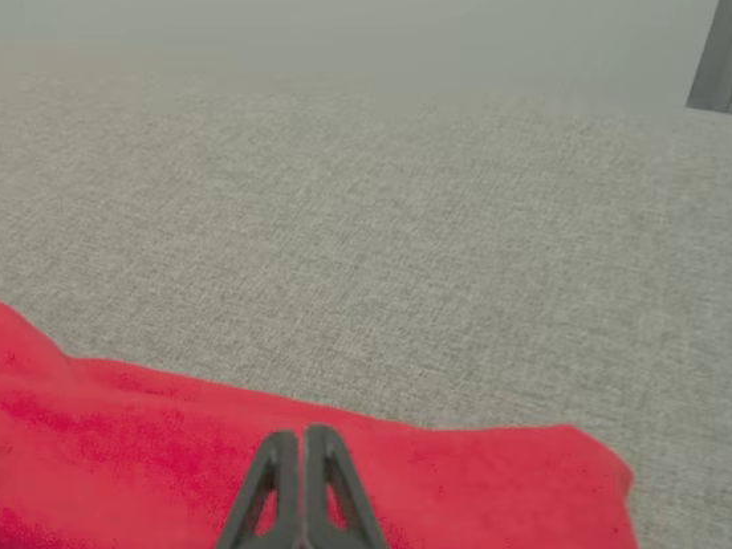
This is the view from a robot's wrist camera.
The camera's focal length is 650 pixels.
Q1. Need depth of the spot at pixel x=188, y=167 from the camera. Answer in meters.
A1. 0.289m

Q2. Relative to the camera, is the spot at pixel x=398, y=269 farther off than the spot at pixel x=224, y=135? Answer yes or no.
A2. no

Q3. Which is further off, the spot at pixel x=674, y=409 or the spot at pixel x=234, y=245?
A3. the spot at pixel x=234, y=245

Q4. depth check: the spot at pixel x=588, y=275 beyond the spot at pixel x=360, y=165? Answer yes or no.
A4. no

